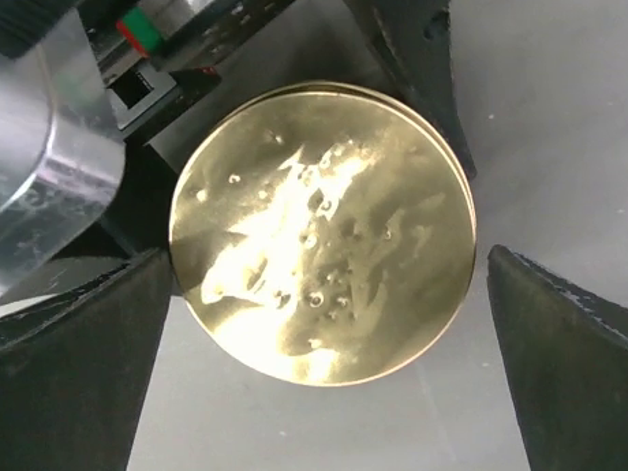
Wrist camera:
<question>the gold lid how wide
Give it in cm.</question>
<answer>7.9 cm.</answer>
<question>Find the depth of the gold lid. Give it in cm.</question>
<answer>13.8 cm.</answer>
